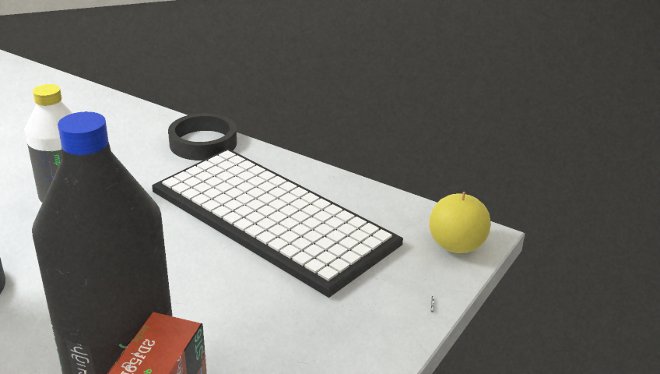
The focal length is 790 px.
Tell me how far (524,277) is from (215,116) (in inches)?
56.40

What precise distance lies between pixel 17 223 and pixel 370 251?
0.424 metres

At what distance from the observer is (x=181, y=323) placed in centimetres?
55.7

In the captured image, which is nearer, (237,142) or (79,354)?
(79,354)

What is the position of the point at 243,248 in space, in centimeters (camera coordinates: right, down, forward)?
(-10.1, 7.1, 92.0)

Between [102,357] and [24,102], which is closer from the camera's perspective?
[102,357]

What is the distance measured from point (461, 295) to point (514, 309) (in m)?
1.407

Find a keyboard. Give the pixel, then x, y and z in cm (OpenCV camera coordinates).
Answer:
(279, 220), at (-5.9, 4.0, 93.9)

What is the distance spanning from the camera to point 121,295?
1.784ft

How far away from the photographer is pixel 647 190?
2738mm

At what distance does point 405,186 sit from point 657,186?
88.3 cm

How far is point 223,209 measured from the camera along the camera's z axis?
95.6 centimetres

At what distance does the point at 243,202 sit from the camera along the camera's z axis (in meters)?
0.970

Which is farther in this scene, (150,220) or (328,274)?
(328,274)

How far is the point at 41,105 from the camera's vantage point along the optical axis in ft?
2.957

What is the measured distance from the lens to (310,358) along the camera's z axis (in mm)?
773

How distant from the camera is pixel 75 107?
1206 mm

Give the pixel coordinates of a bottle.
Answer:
(98, 250)

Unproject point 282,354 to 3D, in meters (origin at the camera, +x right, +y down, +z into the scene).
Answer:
(-0.046, 0.164, 0.777)
